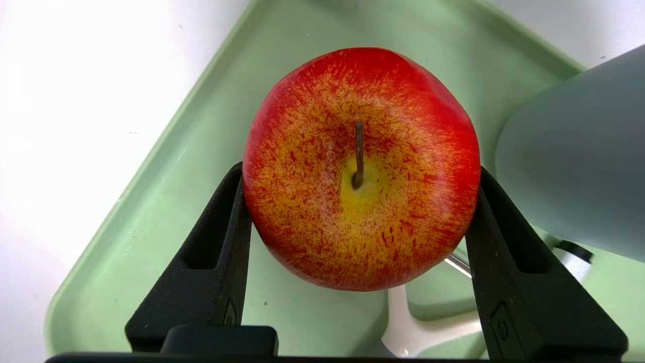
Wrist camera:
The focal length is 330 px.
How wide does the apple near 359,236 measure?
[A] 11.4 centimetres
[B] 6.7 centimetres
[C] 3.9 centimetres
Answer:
B
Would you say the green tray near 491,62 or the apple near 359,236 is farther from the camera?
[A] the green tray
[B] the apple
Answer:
A
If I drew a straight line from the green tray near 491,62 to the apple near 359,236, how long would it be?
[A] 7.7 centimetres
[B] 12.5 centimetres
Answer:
B
